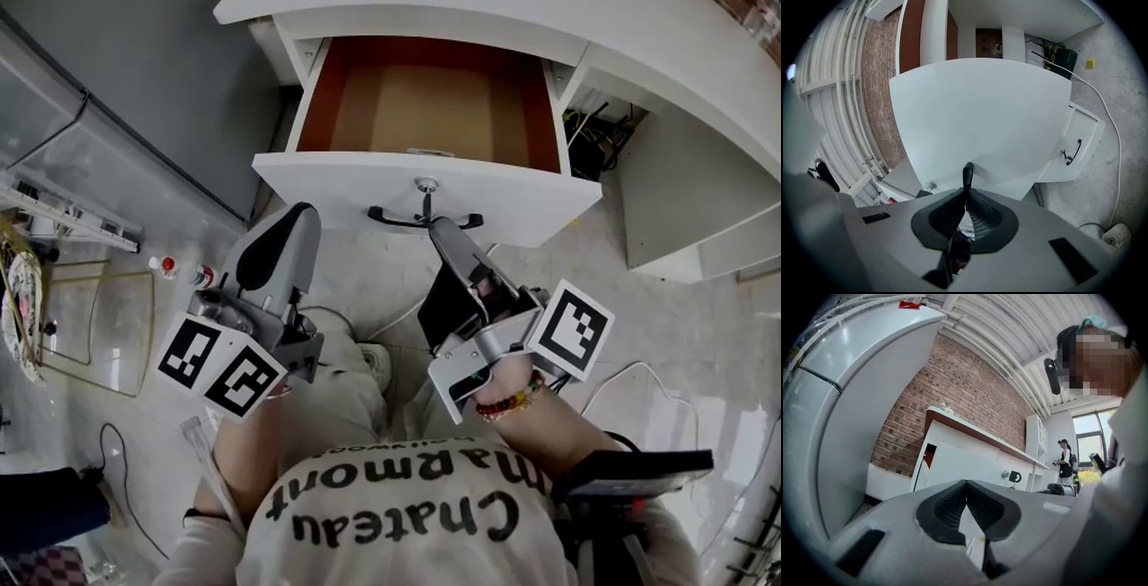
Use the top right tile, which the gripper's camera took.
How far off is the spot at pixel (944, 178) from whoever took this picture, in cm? approx. 12.5 centimeters
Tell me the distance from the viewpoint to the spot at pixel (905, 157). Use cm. approx. 120.2 centimeters
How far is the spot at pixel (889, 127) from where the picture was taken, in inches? approx. 38.2 inches
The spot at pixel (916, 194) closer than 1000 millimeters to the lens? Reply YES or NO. YES
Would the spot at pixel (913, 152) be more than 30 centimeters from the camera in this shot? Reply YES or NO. NO
